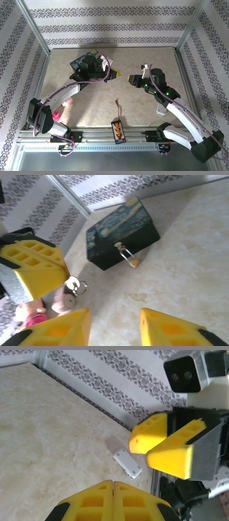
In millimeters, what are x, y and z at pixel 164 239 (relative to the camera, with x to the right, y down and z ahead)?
(157, -70, 443)

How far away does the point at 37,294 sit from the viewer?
4.92 inches

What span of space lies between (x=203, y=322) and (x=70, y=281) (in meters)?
0.284

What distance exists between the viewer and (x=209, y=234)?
0.368 m

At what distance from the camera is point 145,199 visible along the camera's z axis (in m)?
0.613

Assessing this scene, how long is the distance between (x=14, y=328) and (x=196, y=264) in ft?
2.695

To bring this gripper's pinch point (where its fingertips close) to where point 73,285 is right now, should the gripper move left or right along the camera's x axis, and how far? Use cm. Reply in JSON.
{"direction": "left", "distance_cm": 4.2}

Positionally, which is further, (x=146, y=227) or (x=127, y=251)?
(x=127, y=251)

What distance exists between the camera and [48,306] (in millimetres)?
608

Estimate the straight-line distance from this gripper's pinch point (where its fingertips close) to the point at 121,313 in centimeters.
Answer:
32.2

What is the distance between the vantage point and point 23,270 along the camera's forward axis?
114 millimetres

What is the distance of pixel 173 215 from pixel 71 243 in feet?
1.984

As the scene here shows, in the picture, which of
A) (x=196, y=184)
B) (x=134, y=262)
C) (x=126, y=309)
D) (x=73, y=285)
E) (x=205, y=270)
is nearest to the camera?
(x=73, y=285)

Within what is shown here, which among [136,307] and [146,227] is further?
[146,227]

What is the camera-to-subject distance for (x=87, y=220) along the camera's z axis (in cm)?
83.9

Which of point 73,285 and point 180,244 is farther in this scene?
point 180,244

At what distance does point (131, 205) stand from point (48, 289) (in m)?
0.442

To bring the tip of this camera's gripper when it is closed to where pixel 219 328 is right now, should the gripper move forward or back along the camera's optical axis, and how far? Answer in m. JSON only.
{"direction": "forward", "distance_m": 0.169}

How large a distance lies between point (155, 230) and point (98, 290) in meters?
0.272

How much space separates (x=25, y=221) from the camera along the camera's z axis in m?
0.671

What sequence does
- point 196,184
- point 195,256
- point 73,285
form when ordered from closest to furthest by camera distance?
point 73,285
point 195,256
point 196,184

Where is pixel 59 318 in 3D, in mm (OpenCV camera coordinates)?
(-30, 30, 74)

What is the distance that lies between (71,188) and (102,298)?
65.9cm

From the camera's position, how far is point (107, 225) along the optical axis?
0.513 metres

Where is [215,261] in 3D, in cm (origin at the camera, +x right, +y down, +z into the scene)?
(23.7, -0.1, 32.5)

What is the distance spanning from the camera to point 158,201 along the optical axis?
0.559 meters

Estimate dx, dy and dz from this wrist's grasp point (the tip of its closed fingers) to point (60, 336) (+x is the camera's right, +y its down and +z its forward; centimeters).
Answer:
(-2.4, -0.3, -3.3)
